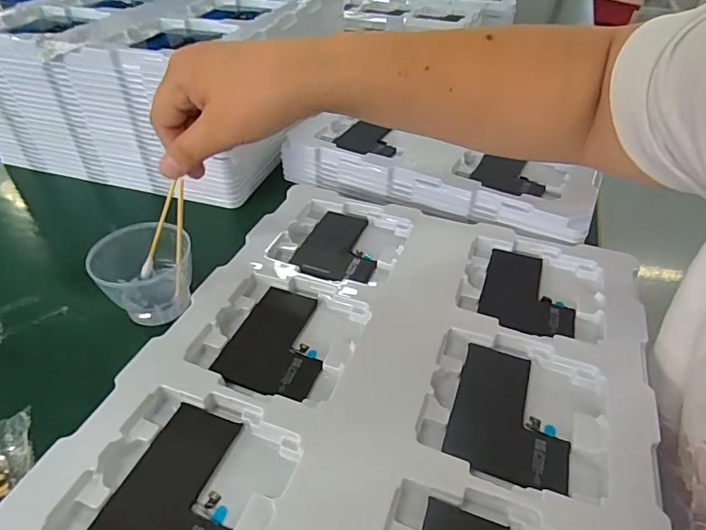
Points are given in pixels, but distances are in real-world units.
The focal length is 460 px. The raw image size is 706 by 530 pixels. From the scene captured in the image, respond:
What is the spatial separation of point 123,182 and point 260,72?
0.867 feet

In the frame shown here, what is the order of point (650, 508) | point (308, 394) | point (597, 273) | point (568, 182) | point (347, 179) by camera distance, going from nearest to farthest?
point (650, 508) < point (308, 394) < point (597, 273) < point (568, 182) < point (347, 179)

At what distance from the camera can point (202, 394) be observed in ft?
0.827

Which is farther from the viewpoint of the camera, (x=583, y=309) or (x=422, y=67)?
(x=583, y=309)

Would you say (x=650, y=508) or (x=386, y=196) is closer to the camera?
(x=650, y=508)

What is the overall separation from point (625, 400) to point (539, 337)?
57 millimetres

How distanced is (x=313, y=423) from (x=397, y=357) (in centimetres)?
6.4

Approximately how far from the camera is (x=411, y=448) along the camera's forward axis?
9.00 inches

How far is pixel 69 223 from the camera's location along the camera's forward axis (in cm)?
47.7

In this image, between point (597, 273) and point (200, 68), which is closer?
point (200, 68)

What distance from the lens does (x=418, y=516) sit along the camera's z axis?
21.5 centimetres

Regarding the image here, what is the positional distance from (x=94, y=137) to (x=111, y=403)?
0.287m

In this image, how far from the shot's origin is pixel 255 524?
206 mm

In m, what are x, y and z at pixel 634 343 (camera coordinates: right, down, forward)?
(0.170, 0.047, 0.281)

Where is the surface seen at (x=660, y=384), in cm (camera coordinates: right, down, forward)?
(18.5, 7.2, 27.9)

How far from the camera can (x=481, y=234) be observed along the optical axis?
0.364m

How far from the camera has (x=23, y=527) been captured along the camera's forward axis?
201mm

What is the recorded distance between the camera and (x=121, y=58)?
1.218 feet

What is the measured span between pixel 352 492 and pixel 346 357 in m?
0.079

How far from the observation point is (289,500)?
0.688 feet

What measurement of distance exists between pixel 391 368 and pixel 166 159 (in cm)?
19.2

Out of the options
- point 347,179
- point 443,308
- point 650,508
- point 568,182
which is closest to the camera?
point 650,508

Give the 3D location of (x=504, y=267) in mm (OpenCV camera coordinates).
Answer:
(114, 2, 349)
